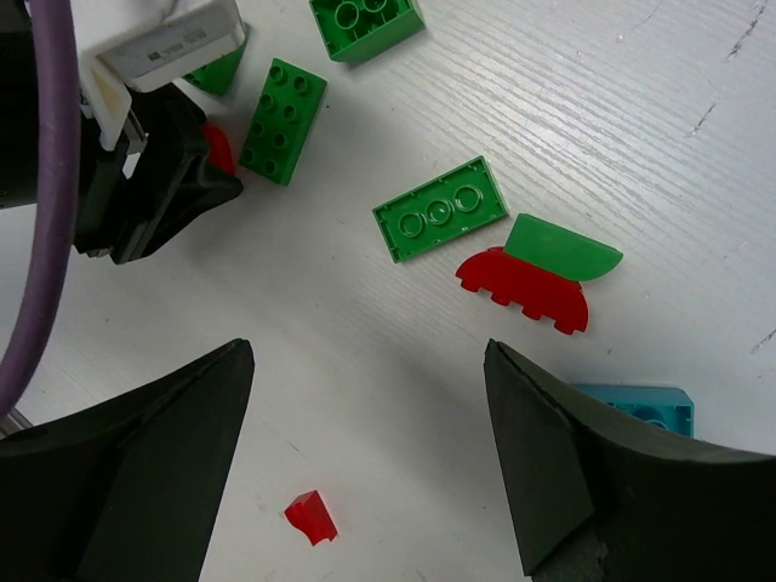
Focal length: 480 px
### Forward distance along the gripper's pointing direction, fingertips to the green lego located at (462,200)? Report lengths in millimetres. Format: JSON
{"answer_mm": 110}

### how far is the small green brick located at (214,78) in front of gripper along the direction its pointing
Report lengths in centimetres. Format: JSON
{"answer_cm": 18.6}

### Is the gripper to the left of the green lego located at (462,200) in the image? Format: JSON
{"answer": true}

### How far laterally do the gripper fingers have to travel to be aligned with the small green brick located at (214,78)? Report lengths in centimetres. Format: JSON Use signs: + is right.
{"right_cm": -9.5}

